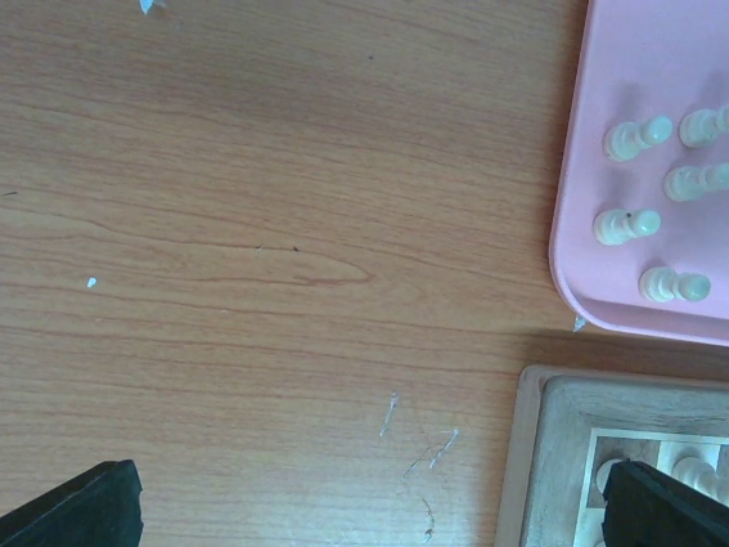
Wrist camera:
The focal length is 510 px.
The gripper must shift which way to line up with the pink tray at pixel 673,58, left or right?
right
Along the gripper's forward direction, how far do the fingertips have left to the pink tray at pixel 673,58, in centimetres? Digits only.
17.5
